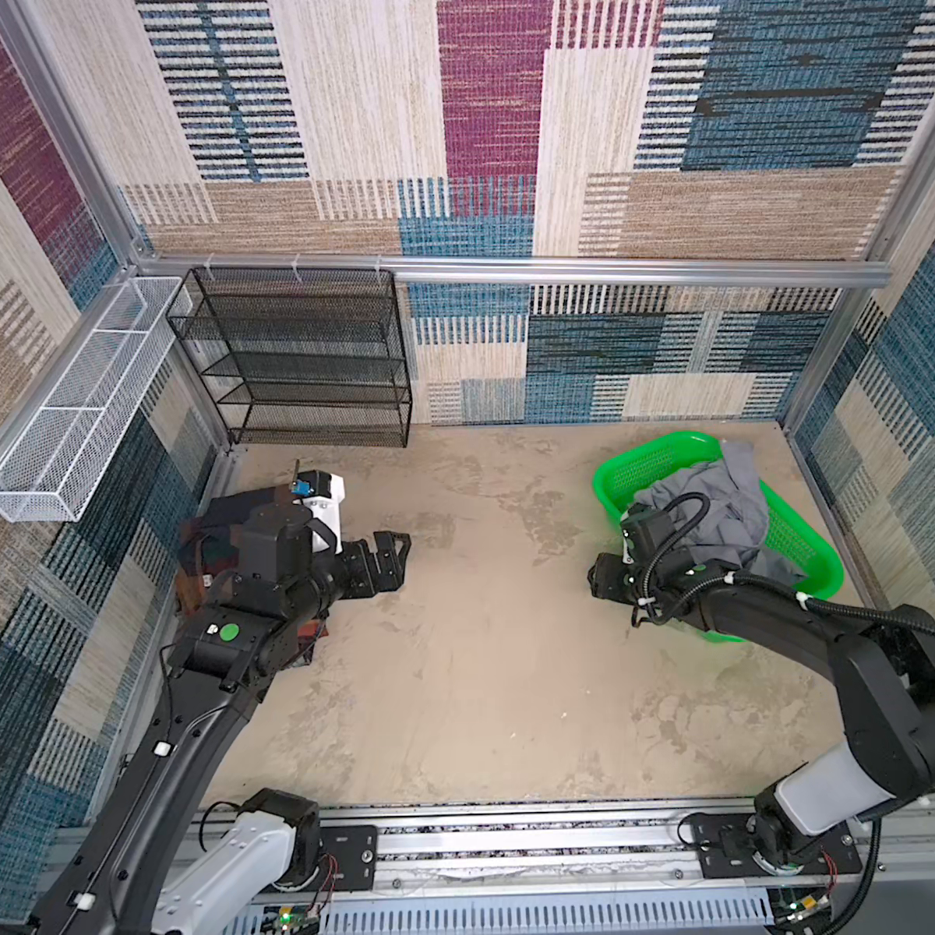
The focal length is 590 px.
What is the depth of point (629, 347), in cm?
114.0
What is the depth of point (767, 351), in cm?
114.8
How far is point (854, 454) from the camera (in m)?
1.073
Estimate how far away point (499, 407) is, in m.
1.240
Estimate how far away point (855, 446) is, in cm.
106.8
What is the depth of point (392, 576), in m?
0.653
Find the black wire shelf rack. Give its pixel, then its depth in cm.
(338, 374), 116.8 cm
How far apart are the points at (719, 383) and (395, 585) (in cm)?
86.7
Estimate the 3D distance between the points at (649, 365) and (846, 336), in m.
0.348
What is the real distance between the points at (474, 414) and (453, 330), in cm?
20.9
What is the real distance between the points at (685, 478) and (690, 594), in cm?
38.8
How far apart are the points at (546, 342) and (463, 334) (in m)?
0.158
